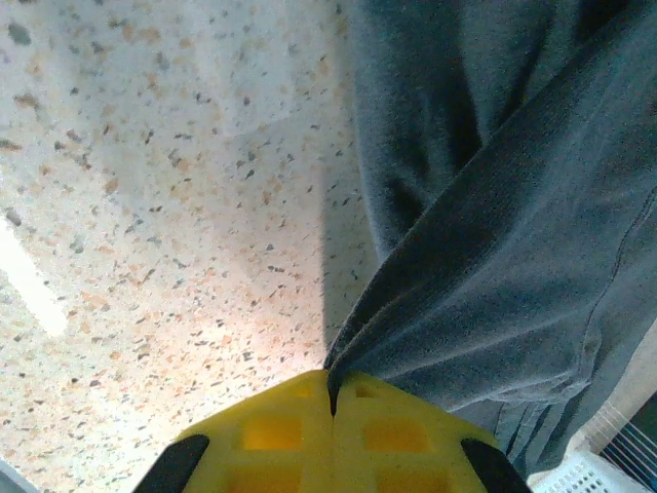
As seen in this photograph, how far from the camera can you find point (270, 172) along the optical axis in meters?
0.117

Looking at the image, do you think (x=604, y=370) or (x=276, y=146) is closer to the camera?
(x=276, y=146)

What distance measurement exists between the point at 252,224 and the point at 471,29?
0.086m

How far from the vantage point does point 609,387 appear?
14.04 inches

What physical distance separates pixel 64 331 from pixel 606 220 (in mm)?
229

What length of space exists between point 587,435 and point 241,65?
73.9 centimetres

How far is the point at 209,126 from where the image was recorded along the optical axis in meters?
0.102

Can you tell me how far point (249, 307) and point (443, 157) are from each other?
0.281ft

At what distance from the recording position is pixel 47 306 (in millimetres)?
111

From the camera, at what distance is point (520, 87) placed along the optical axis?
133 mm

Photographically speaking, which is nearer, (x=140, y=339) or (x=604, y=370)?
(x=140, y=339)

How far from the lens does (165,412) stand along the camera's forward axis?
157 millimetres

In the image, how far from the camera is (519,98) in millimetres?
134

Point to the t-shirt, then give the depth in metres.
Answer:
(493, 236), 0.129 metres

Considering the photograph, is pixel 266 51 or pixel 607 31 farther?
pixel 607 31

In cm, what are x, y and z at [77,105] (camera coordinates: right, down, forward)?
(-5.5, -3.1, 8.7)

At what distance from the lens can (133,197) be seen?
0.104 metres

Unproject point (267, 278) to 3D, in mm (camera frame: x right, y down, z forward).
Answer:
(-21, 11, 140)
